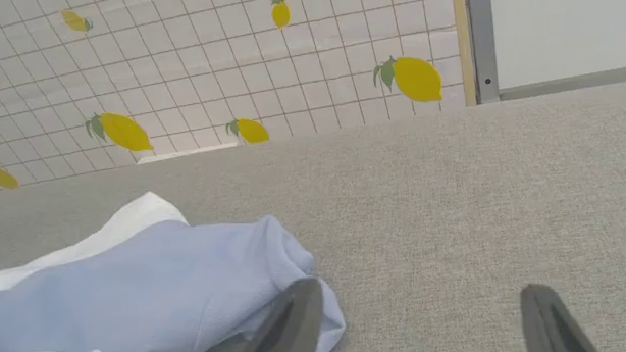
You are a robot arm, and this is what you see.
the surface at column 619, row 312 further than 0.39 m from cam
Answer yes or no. No
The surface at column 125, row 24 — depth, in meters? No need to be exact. 0.97 m
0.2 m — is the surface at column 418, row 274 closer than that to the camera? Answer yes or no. No
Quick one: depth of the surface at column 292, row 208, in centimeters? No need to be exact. 35 cm
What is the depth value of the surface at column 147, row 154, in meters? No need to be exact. 1.10 m
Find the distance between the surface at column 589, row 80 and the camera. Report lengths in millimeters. 1013 mm
